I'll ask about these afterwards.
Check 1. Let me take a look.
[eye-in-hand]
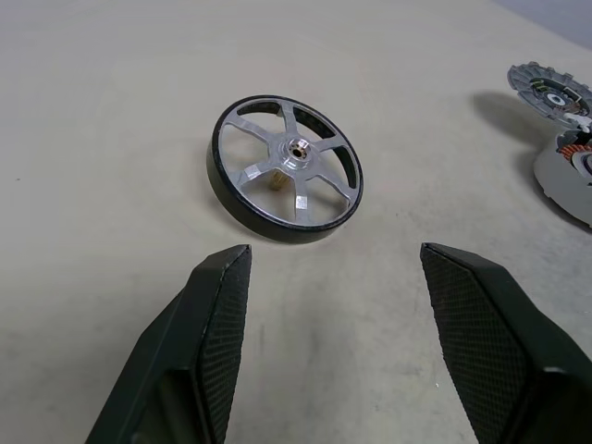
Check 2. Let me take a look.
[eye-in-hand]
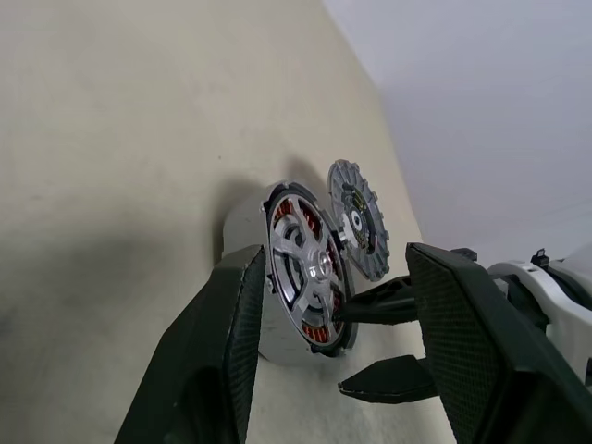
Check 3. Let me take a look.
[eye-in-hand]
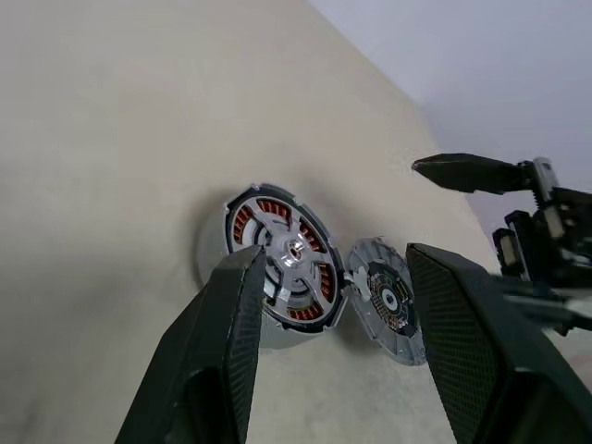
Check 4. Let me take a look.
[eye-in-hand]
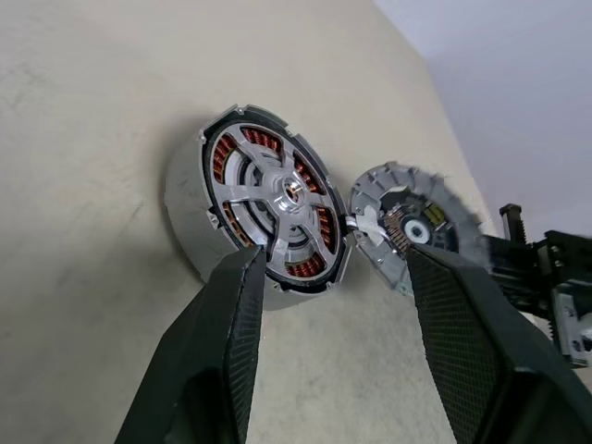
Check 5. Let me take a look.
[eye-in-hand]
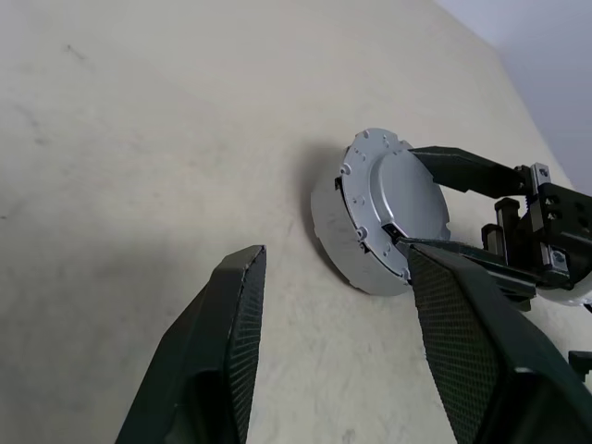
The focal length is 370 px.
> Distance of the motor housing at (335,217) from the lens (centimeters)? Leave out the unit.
17.1
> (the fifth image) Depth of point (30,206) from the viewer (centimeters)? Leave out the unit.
12.5
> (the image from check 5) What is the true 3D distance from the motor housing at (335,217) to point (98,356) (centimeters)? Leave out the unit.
10.8
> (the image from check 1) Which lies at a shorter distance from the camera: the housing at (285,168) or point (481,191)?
housing at (285,168)
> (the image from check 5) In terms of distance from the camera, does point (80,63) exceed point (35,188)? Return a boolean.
True
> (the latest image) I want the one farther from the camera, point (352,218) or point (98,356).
point (352,218)
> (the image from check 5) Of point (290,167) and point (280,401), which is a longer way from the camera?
point (290,167)
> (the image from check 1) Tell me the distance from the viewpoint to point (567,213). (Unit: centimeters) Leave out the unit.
24.8
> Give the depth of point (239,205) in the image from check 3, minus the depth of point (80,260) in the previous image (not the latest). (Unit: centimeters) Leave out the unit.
5.9
